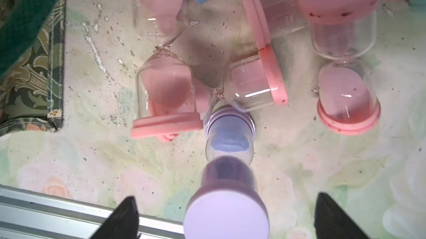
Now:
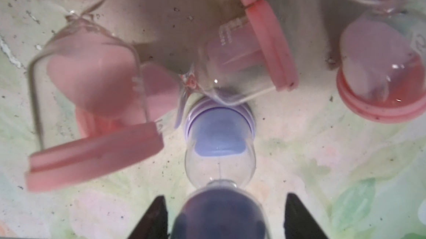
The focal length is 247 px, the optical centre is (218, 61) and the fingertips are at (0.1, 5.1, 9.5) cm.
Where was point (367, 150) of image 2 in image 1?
[341, 161]
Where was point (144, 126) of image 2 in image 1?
[194, 113]
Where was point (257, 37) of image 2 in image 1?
[264, 70]
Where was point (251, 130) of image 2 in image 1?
[252, 134]
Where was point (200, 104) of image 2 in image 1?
[220, 111]
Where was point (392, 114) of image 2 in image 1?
[348, 128]
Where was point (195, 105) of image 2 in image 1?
[217, 111]
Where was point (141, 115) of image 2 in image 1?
[191, 107]
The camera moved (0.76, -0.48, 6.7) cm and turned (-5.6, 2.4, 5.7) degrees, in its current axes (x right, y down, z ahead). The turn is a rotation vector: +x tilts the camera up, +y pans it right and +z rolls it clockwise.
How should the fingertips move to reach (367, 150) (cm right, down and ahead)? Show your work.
Same point in image 1: (341, 161)
Lens distortion: small
Without the rotation = (341, 161) rotated by (5.6, -2.4, -5.7) degrees = (332, 121)
Disparity in x = 332 - 367 = -35 px
Pixels from centre = 332 - 218 = 114 px
Depth = (focal length · move right - pixels from centre · move ahead) / disparity = (247 · 0.76 - 114 · 6.7) / (-35) = (187.72 - 763.8) / (-35) = -576.08 / (-35) = 16.5 cm
Right of the camera ≈ 9.9 cm
Down from the camera ≈ 5.6 cm
From the fingertips = (right, down, depth) - fingertips = (9.9, 5.6, 16.5) - (0.1, 5.1, 9.5) = (9.8, 0.5, 7.0) cm
Would closing now pinch that exact spot? no
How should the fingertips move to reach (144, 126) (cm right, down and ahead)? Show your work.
Same point in image 1: (194, 113)
Lens distortion: small
Without the rotation = (194, 113) rotated by (5.6, -2.4, -5.7) degrees = (188, 91)
Disparity in x = 188 - 144 = 44 px
Pixels from centre = 188 - 218 = -30 px
Depth = (focal length · move right - pixels from centre · move ahead) / disparity = (247 · 0.76 - (-30) · 6.7) / 44 = (187.72 - (-201)) / 44 = 388.72 / 44 = 8.8 cm
Right of the camera = (x - centre x) · depth / focal length = (144 - 218) · 8.8 / 247 = -2.6 cm
Down from the camera = (y - centre y) · depth / focal length = (126 - 61) · 8.8 / 247 = 2.3 cm
From the fingertips = (right, down, depth) - fingertips = (-2.6, 2.3, 8.8) - (0.1, 5.1, 9.5) = (-2.7, -2.8, -0.7) cm
Would closing now pinch that exact spot? no
